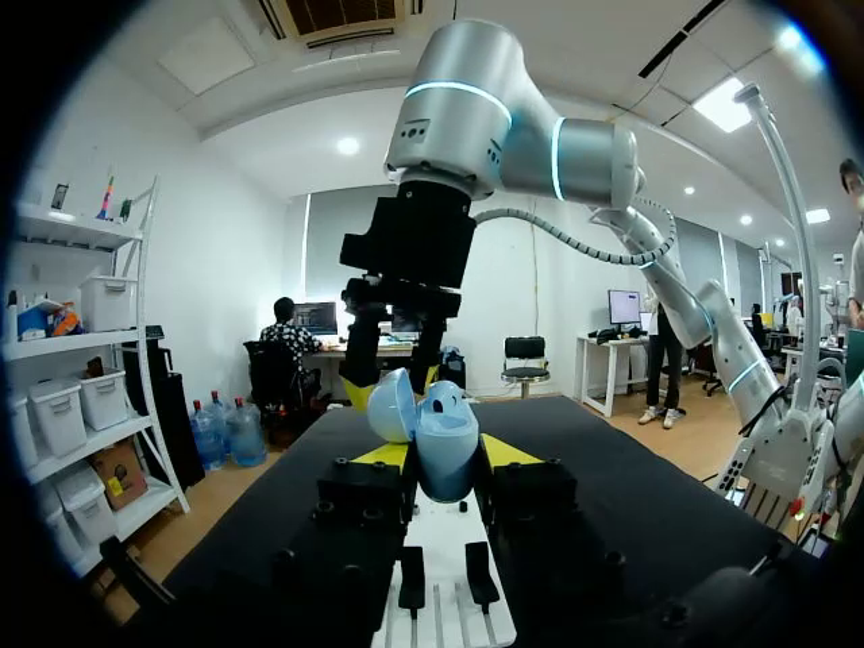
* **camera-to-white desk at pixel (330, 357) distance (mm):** 2818
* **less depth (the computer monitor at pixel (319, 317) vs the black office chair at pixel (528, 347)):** black office chair
